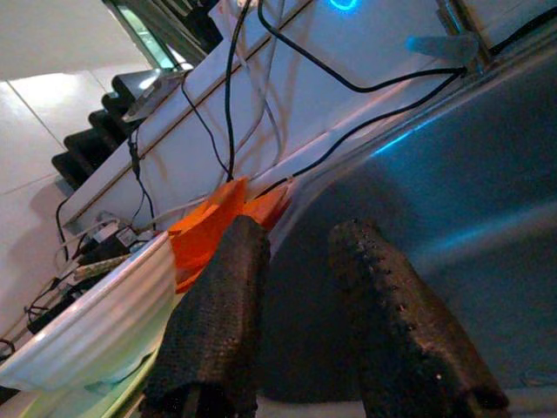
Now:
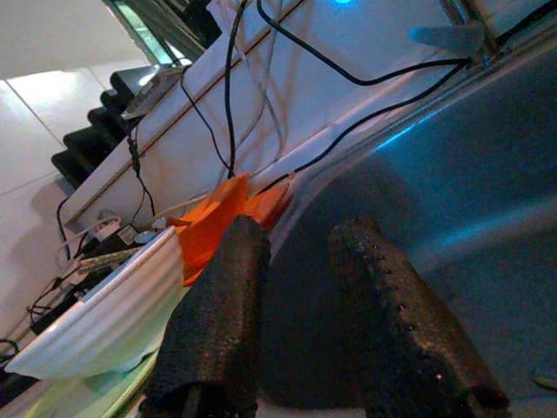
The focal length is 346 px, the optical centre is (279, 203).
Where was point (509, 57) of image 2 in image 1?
[504, 66]
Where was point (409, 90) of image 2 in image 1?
[406, 97]
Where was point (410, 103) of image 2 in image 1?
[407, 110]
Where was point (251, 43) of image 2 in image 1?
[251, 49]
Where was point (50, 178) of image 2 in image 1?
[49, 179]
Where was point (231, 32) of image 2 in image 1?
[232, 38]
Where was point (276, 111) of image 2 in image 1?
[275, 116]
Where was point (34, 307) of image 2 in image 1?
[31, 308]
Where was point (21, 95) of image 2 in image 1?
[23, 96]
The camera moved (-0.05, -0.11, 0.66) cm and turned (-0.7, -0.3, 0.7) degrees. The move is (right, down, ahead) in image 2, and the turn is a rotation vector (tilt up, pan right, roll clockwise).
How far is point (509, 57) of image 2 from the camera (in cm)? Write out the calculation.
Same point in image 1: (504, 66)
Lens distortion: small
With the camera's turn undone = (504, 66) rotated by (0.7, 0.3, -0.7) degrees = (506, 58)
Disparity in x = 506 - 509 = -3 px, too small to triangulate
Depth: about 35.5 cm
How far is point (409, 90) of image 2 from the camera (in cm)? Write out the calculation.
Same point in image 1: (406, 97)
Lens distortion: small
With the camera's turn undone = (406, 97) rotated by (0.7, 0.3, -0.7) degrees = (407, 91)
Disparity in x = 407 - 409 = -2 px, too small to triangulate
Depth: about 45.8 cm
